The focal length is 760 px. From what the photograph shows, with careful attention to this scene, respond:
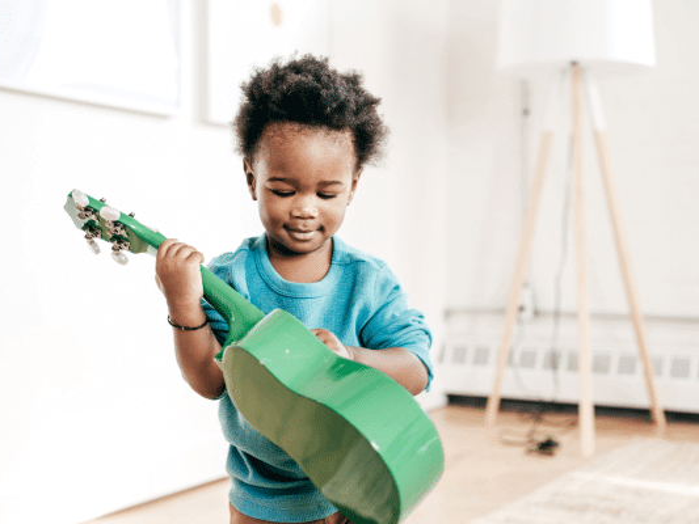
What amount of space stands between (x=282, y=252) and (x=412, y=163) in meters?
1.91

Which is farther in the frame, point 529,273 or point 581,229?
point 529,273

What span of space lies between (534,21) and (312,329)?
5.60 ft

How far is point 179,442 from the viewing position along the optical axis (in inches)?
71.1

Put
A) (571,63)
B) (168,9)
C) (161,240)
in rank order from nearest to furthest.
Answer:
1. (161,240)
2. (168,9)
3. (571,63)

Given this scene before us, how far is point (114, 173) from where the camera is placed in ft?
5.38

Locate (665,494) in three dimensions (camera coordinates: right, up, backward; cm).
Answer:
(72, -53, -174)

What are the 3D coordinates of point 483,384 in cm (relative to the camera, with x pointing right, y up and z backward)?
(50, -46, -285)

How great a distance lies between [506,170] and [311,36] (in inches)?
41.1

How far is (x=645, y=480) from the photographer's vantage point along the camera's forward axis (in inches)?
73.1

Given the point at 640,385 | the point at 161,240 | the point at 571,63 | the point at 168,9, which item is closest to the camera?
the point at 161,240

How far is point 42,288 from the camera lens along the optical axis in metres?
1.51

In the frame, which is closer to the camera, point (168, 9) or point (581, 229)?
point (168, 9)

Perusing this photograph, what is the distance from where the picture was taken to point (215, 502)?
1.71m

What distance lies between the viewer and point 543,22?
217 centimetres

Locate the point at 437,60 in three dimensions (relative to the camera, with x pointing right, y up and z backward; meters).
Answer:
(0.33, 0.77, -2.89)

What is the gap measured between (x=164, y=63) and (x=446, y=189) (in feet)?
4.92

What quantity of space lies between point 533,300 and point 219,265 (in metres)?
2.11

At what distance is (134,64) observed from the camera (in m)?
1.65

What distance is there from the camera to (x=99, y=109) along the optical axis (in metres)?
1.61

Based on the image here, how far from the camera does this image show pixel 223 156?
75.9 inches

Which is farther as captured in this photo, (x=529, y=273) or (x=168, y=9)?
(x=529, y=273)

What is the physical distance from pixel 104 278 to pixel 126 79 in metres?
0.43
